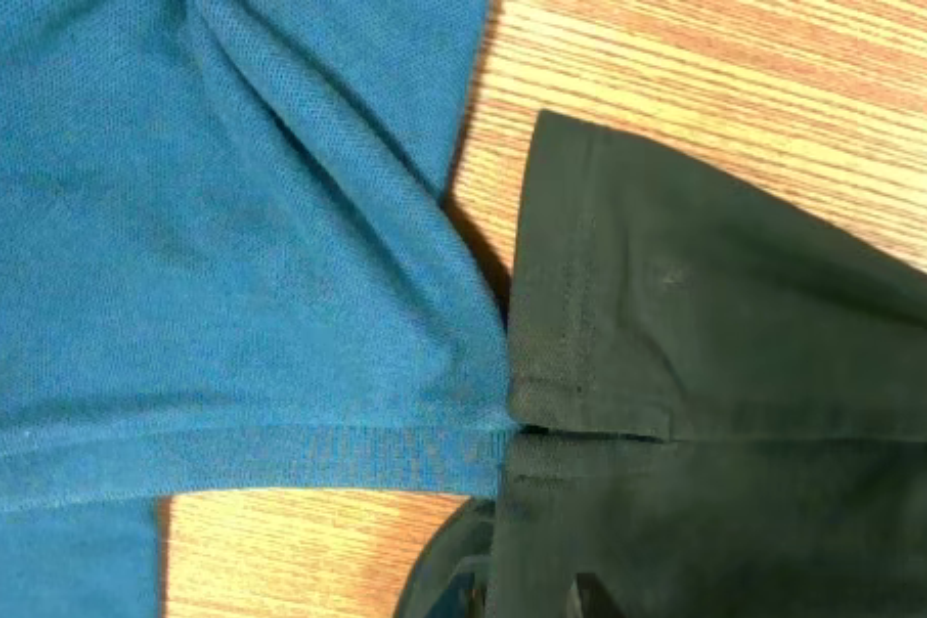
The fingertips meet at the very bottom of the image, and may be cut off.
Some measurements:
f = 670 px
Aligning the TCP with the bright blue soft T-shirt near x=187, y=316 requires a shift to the left.
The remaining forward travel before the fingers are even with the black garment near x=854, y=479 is 3.6 inches.
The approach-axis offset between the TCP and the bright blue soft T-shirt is 3.8 inches.
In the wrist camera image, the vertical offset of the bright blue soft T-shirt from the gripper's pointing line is 0.3 inches up.
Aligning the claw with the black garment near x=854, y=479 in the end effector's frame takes 3.8 inches right and 1.7 inches down.
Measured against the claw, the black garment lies right.
